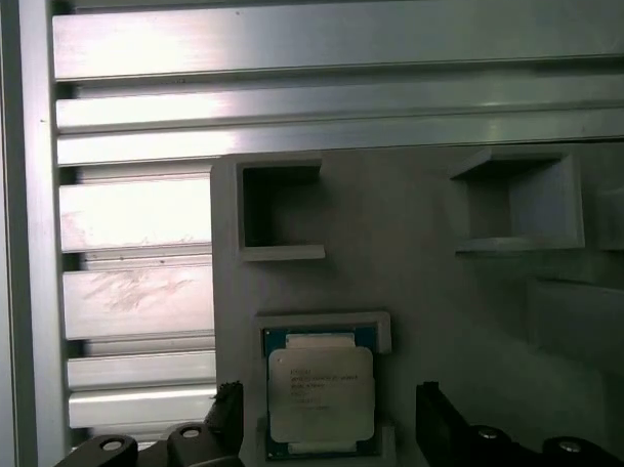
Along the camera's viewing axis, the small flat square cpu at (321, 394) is 6.4 in out.
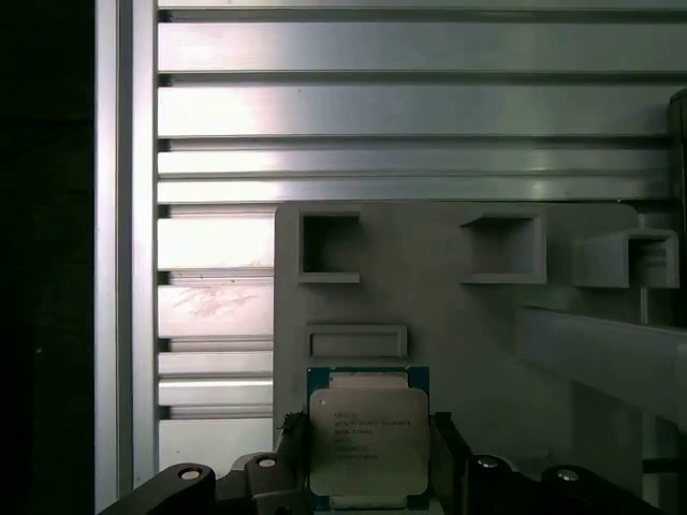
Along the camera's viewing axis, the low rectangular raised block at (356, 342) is 9.3 in out.
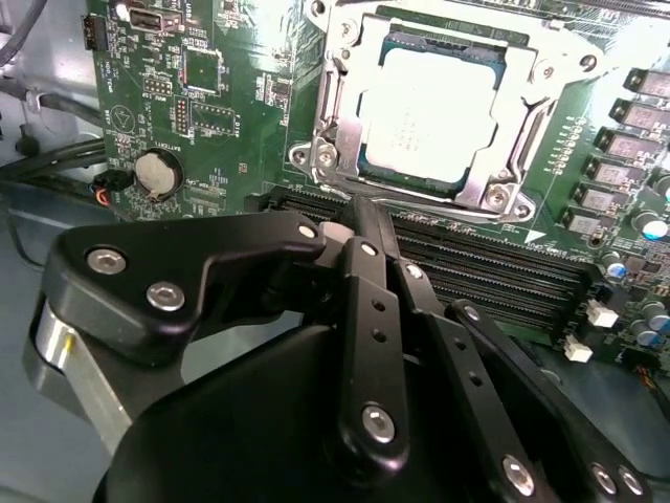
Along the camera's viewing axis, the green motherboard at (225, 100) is 6.8 in out.
